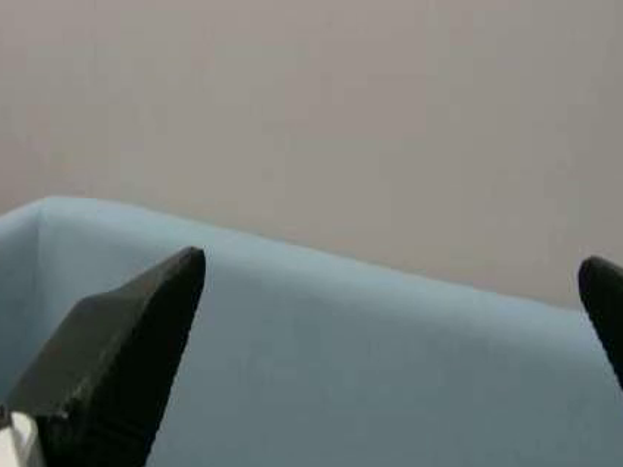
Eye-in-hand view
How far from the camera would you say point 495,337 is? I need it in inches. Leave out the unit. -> 24.3
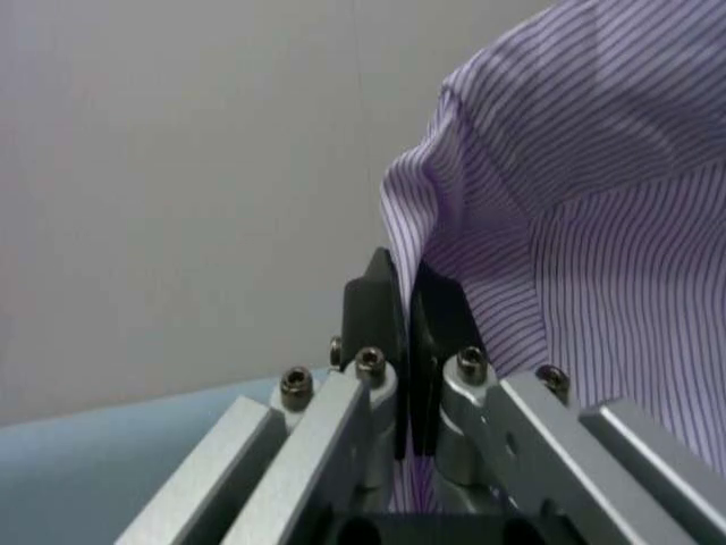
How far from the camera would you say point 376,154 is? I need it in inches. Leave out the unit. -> 26.8
